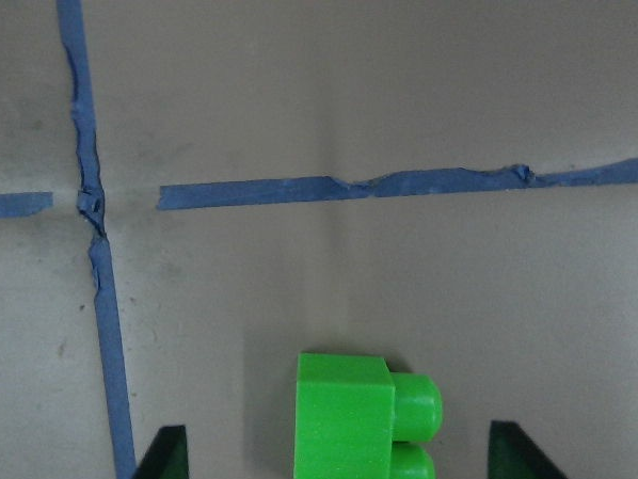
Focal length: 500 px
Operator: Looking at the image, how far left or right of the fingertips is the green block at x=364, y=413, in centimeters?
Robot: Right by 1.3cm
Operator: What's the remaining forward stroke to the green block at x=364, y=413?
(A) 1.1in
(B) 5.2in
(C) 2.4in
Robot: (A)
